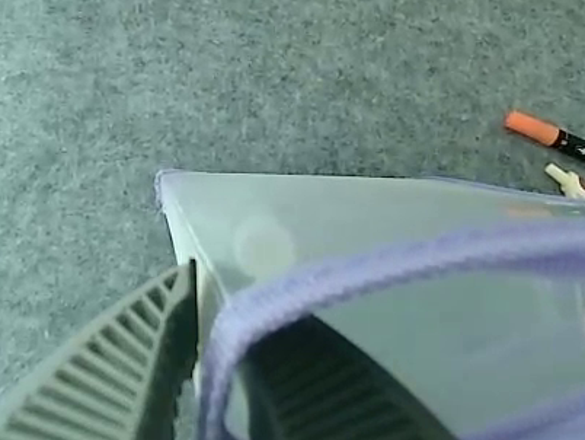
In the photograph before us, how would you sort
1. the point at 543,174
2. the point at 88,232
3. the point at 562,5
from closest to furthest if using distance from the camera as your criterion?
1. the point at 88,232
2. the point at 543,174
3. the point at 562,5

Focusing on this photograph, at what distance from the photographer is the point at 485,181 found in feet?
1.10

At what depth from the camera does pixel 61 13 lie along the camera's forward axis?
0.30 meters

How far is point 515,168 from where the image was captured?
0.34m

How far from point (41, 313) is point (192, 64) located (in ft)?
0.44

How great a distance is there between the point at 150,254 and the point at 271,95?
98 millimetres

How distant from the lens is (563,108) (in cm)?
35.7

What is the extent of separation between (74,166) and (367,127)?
5.59 inches

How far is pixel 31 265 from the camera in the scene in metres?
0.27

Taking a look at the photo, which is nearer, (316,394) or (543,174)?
(316,394)

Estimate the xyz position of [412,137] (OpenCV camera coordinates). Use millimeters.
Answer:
(60, -41, 331)

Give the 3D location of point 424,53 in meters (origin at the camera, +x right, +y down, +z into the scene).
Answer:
(0.069, -0.088, 0.345)

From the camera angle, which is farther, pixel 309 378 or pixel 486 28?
pixel 486 28

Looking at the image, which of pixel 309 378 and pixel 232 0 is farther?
pixel 232 0

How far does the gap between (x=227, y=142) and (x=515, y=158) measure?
0.15 metres

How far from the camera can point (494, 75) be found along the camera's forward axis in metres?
0.35

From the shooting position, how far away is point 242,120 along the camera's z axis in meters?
0.31

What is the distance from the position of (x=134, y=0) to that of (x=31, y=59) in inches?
2.29

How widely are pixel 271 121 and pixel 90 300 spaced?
0.12 meters

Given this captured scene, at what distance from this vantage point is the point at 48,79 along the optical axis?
294mm

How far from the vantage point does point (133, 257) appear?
11.21 inches

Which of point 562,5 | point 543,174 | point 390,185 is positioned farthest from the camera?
point 562,5

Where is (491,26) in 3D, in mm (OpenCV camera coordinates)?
(108, -105, 359)
